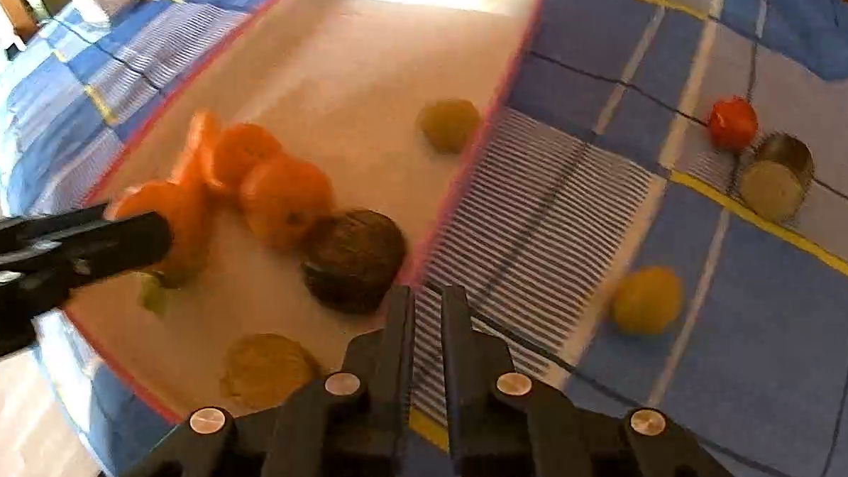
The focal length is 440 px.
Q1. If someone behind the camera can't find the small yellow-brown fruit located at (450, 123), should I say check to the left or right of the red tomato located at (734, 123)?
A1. left

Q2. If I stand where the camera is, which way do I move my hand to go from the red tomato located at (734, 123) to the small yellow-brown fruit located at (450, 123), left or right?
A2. left

